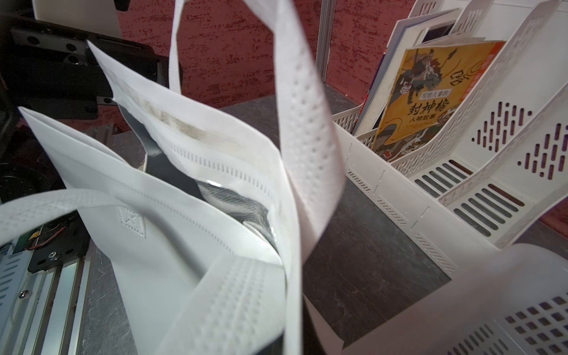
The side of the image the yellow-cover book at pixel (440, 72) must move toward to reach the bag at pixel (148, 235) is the left.
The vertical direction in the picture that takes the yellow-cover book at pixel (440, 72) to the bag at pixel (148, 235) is down.
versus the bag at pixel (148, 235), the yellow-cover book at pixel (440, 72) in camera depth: farther
